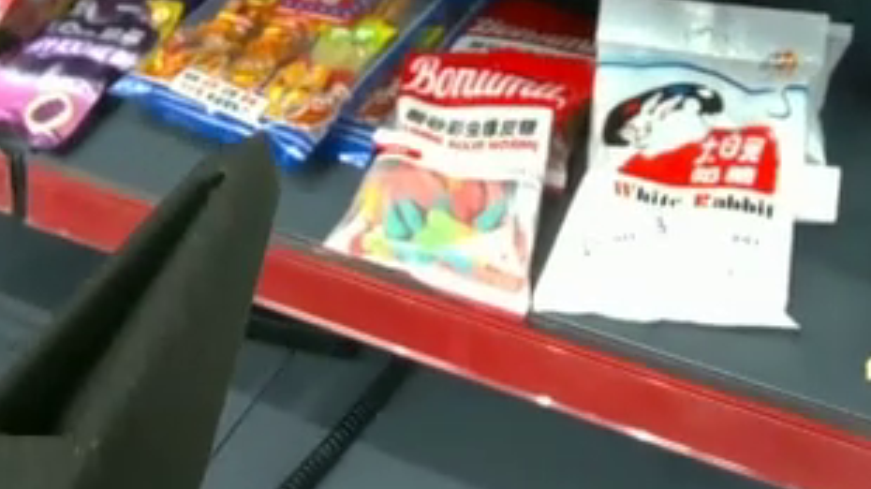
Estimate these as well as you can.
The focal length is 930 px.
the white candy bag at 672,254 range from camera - 501 millimetres
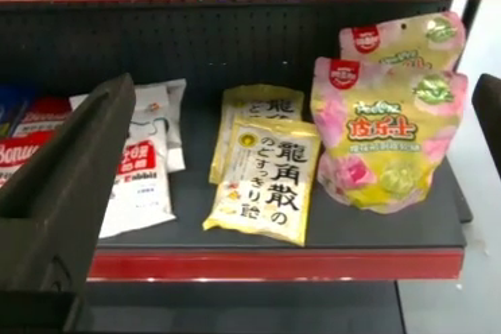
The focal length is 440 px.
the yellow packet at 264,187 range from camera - 595 millimetres
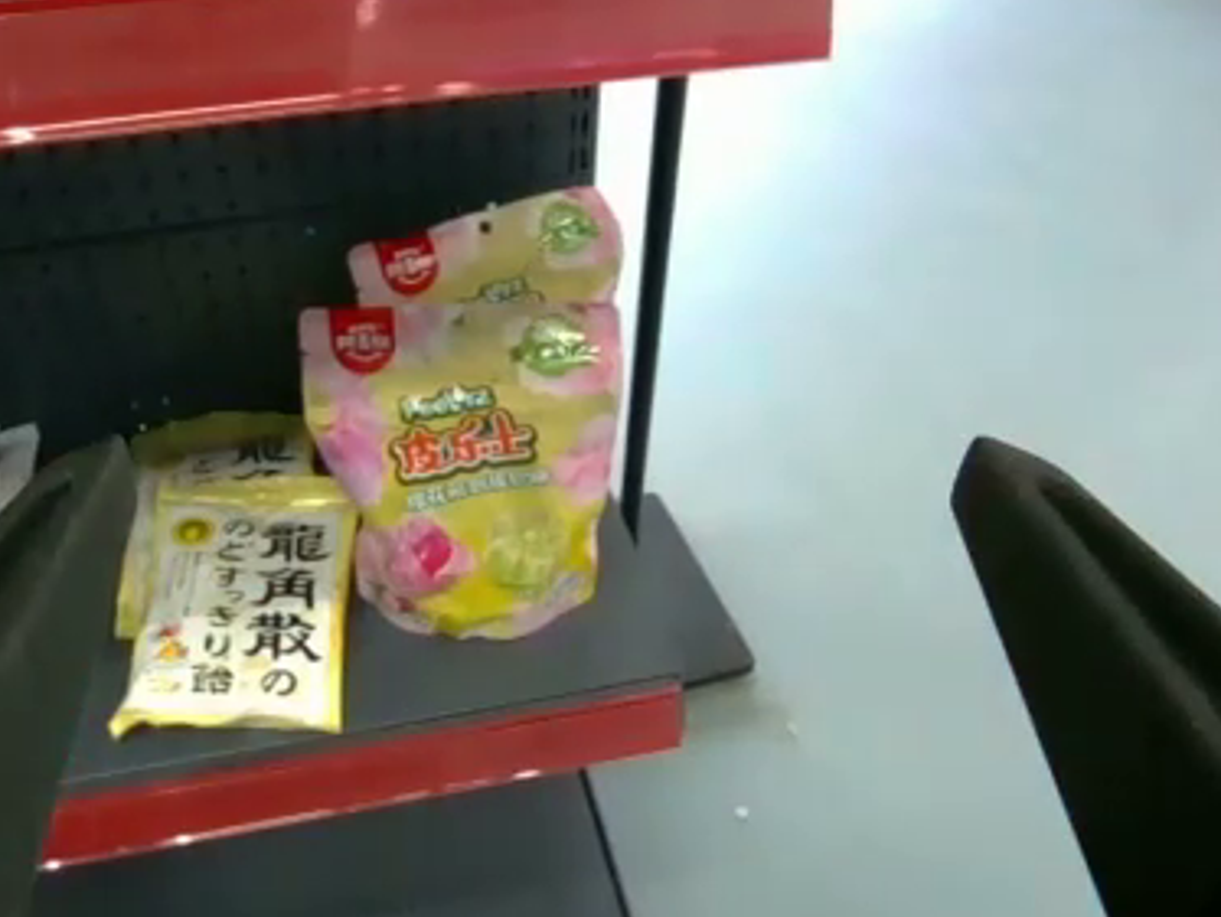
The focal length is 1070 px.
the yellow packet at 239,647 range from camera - 630 millimetres
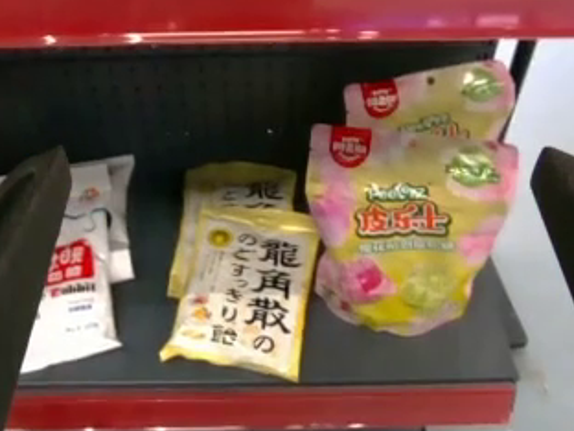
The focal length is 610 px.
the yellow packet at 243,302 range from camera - 595 millimetres
